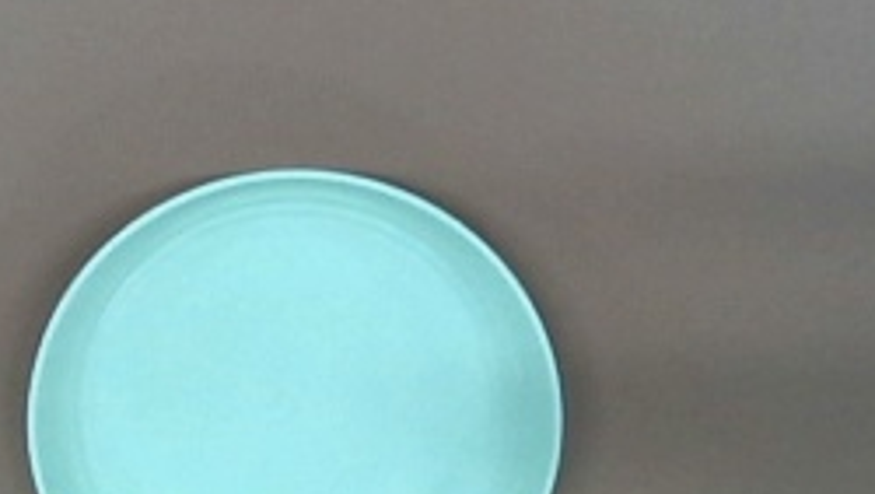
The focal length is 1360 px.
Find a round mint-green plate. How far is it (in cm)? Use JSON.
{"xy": [299, 380], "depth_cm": 52.0}
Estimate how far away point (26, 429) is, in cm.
52.5
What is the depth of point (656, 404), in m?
0.526
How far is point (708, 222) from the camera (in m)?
0.511
